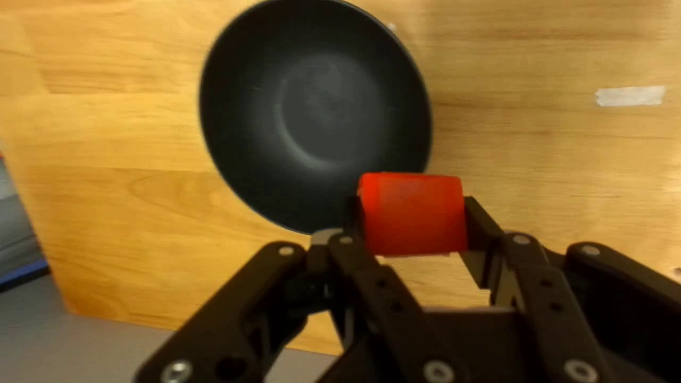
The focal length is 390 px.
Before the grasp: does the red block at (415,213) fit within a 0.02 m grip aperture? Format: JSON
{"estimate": false}
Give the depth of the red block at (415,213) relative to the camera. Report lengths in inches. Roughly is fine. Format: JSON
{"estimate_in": 6}
